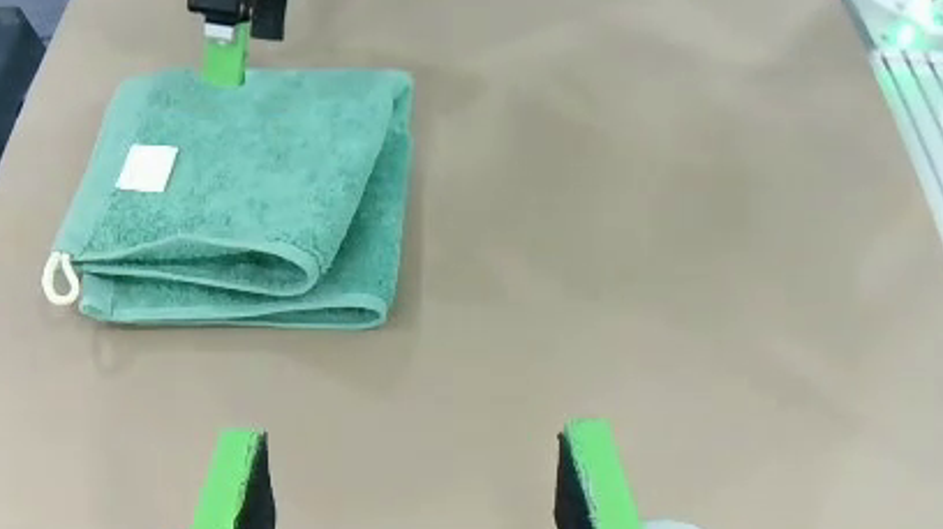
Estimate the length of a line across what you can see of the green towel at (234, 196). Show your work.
Actual size ≈ 19.0 cm
Edges: (78, 194), (406, 199)
Size in the image = sqrt((406 - 78)^2 + (199 - 194)^2) = 328 px
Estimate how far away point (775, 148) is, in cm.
49.4
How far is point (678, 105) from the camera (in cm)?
51.5
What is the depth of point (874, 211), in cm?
46.5
